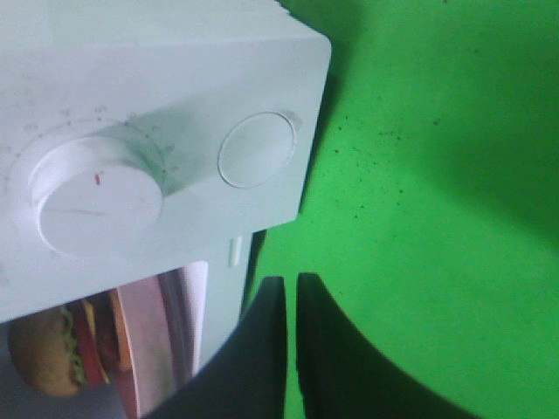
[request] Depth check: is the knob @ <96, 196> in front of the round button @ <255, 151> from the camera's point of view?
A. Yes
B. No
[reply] A. Yes
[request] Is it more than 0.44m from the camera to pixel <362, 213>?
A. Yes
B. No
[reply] B. No
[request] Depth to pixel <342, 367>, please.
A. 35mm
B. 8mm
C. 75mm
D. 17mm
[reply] C. 75mm
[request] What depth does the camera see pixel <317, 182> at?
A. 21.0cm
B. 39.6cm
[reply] A. 21.0cm
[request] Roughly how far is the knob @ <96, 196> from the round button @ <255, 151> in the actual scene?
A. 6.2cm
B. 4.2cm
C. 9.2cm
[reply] A. 6.2cm
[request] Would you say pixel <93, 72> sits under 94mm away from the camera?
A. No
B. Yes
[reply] A. No
